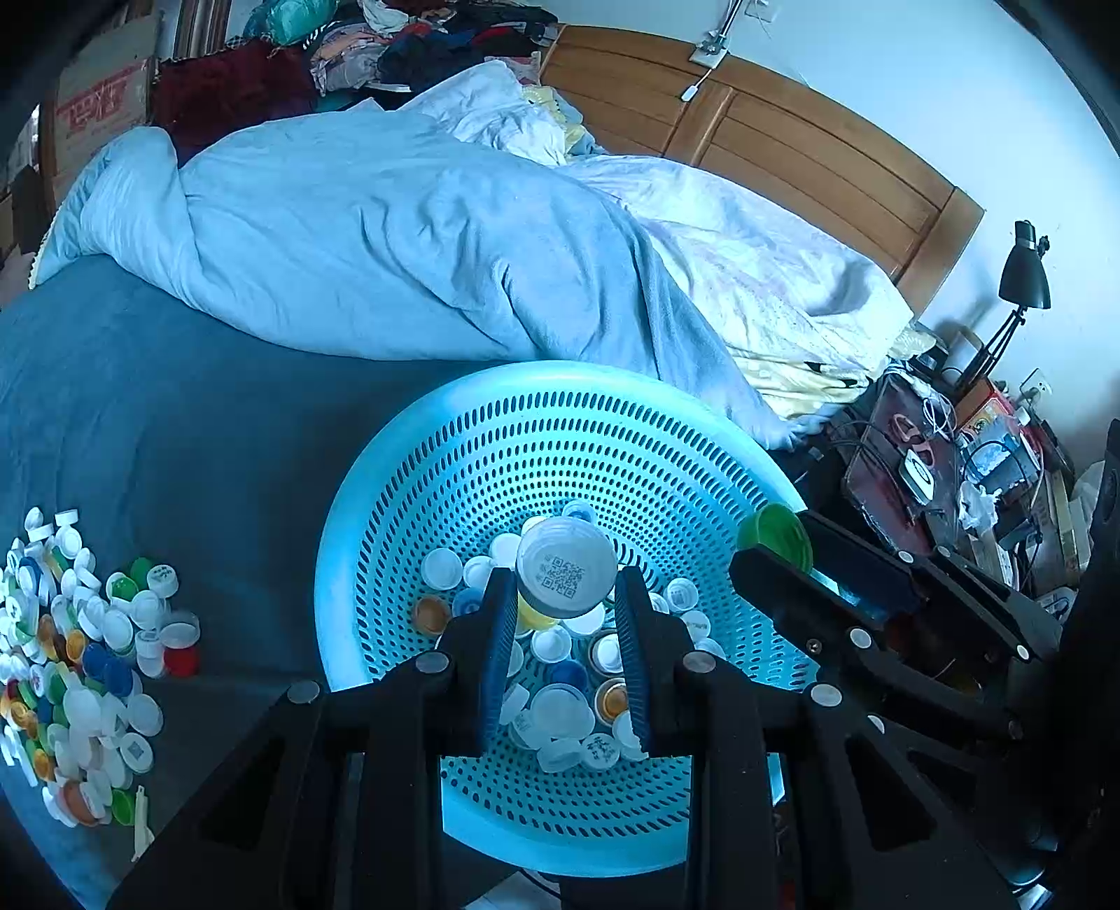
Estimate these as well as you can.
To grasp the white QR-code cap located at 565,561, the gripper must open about 29 millimeters.
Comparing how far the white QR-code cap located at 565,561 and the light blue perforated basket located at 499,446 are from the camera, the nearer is the white QR-code cap.
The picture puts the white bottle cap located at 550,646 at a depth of 308 millimeters.
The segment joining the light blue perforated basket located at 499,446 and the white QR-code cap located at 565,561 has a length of 235 millimeters.
